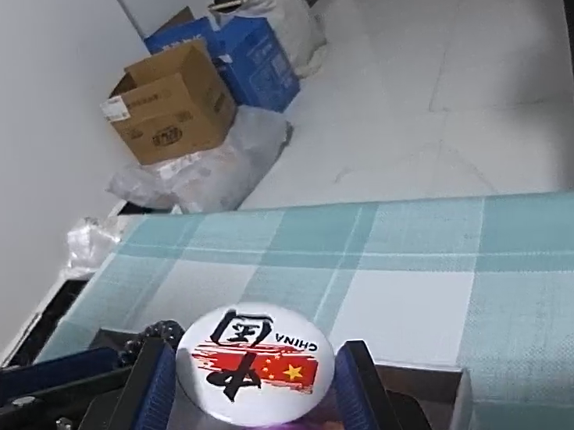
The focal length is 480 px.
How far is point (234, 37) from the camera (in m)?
1.291
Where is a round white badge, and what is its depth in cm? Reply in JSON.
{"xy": [254, 363], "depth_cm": 12.1}
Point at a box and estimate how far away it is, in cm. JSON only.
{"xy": [172, 106], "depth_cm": 111.1}
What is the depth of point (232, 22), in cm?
137.6
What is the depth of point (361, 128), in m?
1.203
